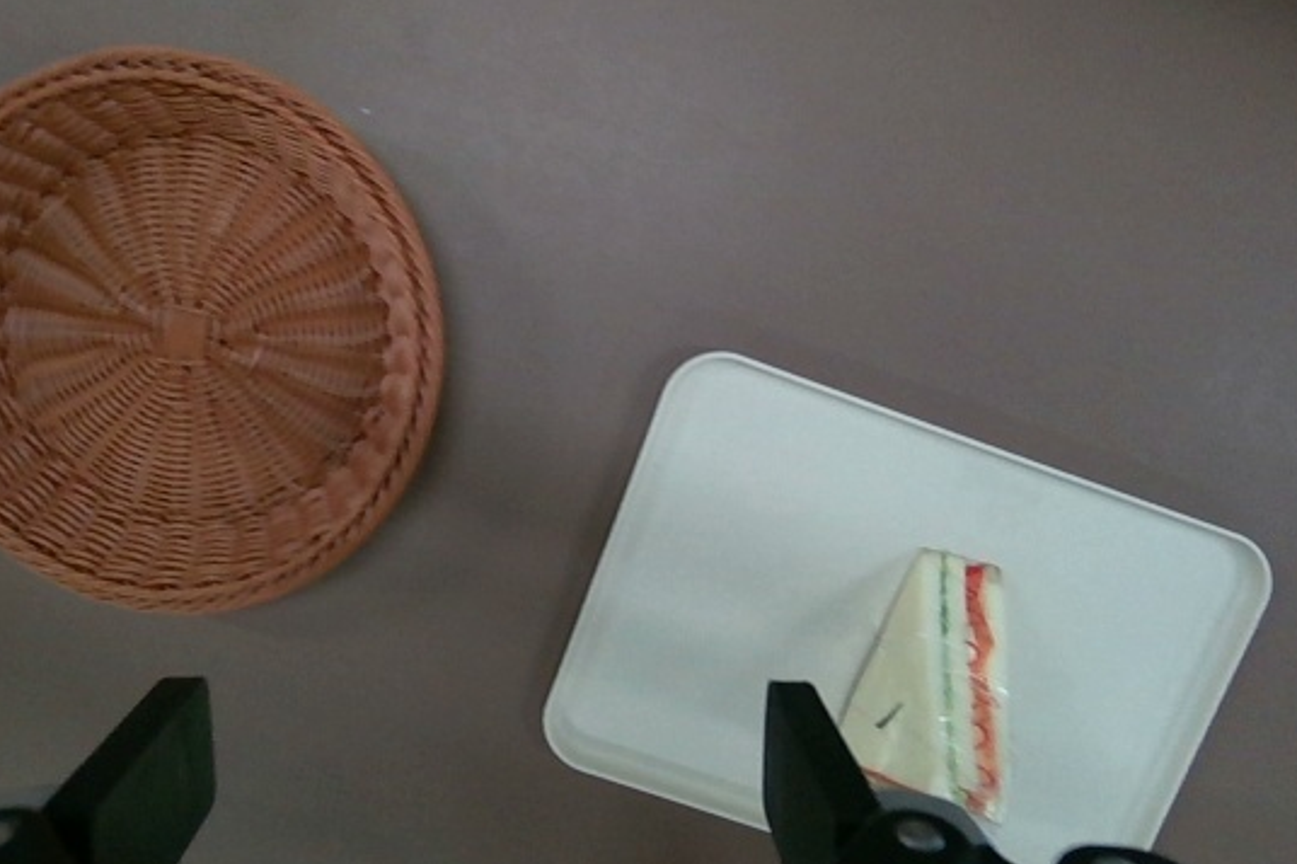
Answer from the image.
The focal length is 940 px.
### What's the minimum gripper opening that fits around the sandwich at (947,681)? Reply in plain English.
The sandwich at (947,681) measures 7.8 centimeters across.

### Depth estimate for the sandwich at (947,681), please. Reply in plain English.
The camera is separated from the sandwich at (947,681) by 50.0 centimeters.

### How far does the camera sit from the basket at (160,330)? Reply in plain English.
The basket at (160,330) is at a depth of 52.6 centimeters.

